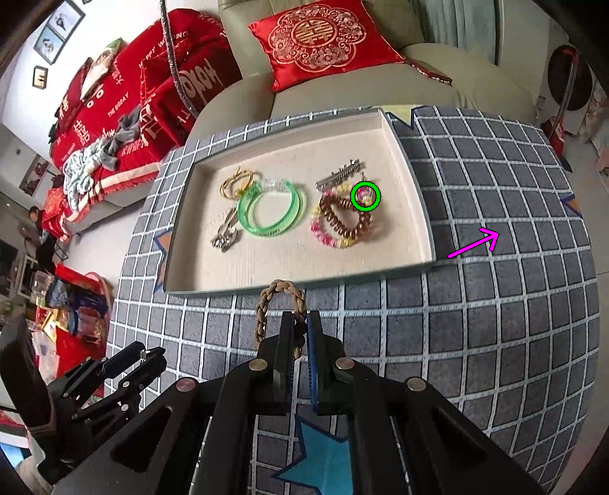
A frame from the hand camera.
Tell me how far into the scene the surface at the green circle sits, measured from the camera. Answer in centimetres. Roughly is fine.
22 centimeters from the camera.

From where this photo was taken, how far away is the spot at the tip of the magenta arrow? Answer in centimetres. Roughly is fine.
I'd say 18 centimeters.

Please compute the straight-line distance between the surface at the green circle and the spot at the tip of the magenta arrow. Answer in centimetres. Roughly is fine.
My estimate is 15 centimeters.

